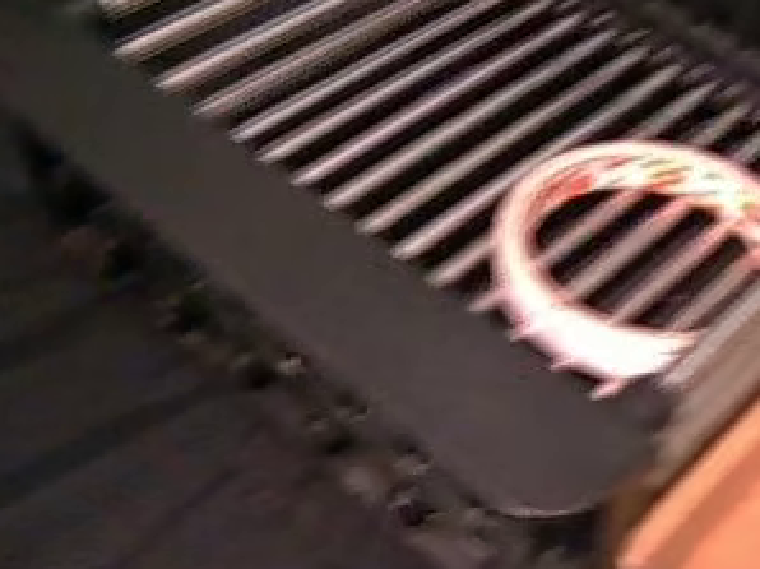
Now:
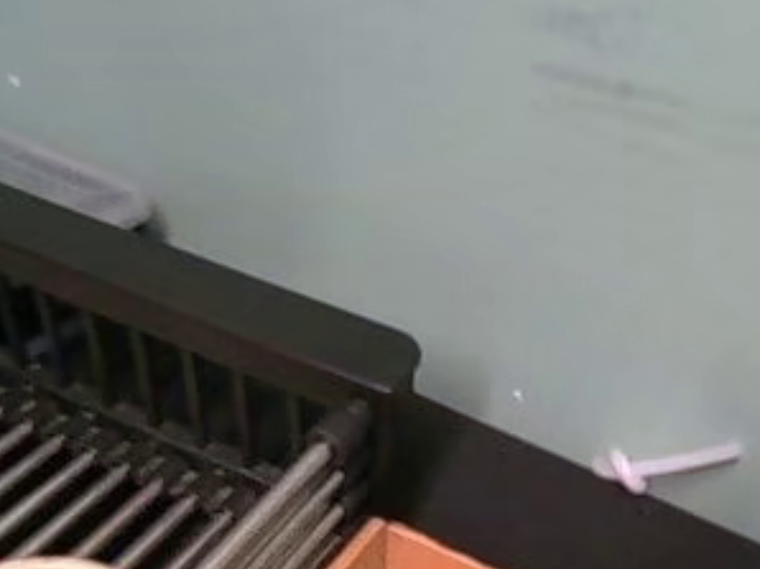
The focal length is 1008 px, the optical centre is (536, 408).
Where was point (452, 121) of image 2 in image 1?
out of view
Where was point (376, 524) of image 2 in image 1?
out of view
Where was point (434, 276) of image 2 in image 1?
out of view
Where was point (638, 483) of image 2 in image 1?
out of view
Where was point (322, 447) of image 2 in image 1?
out of view
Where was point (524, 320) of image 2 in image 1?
out of view
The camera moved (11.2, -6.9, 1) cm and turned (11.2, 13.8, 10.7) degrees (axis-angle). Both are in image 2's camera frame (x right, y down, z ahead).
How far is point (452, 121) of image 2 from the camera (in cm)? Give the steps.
Match in image 1: out of view, so can't triangulate
Depth ≈ 38.2 cm
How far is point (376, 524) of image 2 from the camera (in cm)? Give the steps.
Match in image 1: out of view, so can't triangulate
Depth ≈ 33.7 cm
